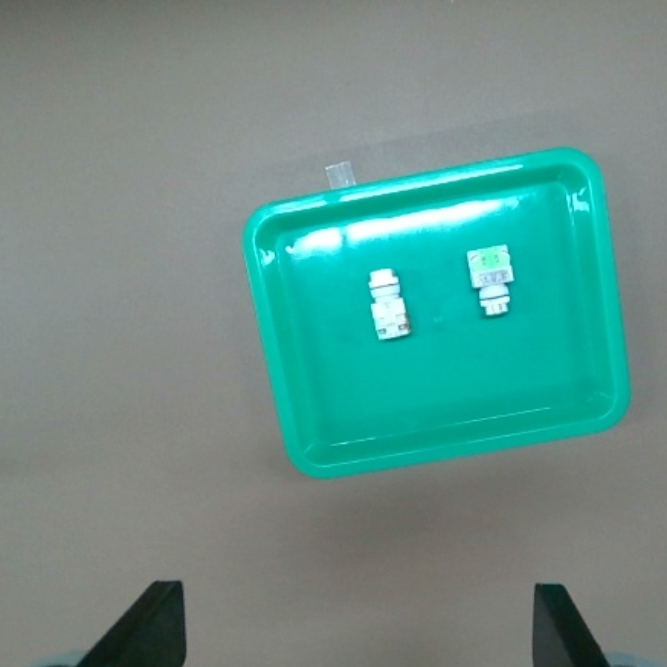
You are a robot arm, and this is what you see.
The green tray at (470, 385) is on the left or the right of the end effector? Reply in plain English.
To bring the tool in line with the green tray at (470, 385), nudge it right.
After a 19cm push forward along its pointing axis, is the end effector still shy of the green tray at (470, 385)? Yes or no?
yes
